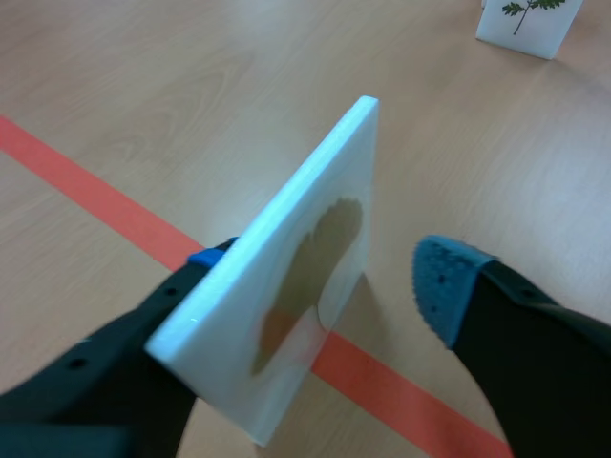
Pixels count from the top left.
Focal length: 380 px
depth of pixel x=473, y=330 Around 10.6 centimetres.
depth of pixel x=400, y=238 Around 19.3 centimetres.
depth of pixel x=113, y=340 Around 7.7 centimetres.
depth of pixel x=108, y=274 Around 19.2 centimetres.
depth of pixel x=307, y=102 Around 25.6 centimetres.
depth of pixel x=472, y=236 Around 19.1 centimetres.
